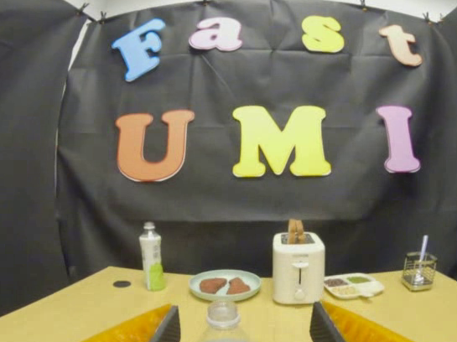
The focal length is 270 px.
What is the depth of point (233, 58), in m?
0.869
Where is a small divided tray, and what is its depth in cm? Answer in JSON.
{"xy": [353, 285], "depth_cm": 62.8}
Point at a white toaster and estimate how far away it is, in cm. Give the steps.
Location: (298, 266)
Edge pixels: (272, 267), (324, 267)
Span in pixels = 324 - 272 = 52 px
True span ≈ 11.4 cm
Depth = focal length × true span / span in pixels = 270 × 11.4 / 52 = 59.2 cm
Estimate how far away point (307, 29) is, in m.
0.871
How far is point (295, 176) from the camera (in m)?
0.857
